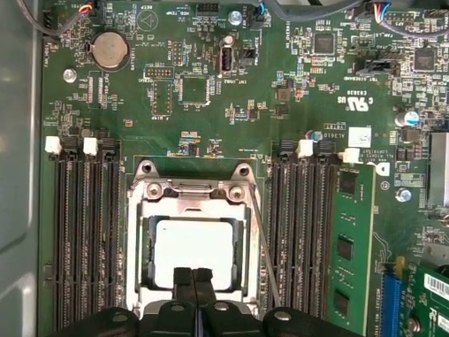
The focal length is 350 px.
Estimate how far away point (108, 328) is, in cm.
10.0
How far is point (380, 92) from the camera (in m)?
0.200
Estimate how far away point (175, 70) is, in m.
0.202
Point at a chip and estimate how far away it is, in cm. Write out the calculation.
Pixel: (424, 63)
Edges: (424, 48), (424, 71)
Span in pixels = 71 − 48 = 23 px
Real span ≈ 1.3 cm
Distance = focal length × real span / span in pixels = 350 × 1.3 / 23 = 19.8 cm
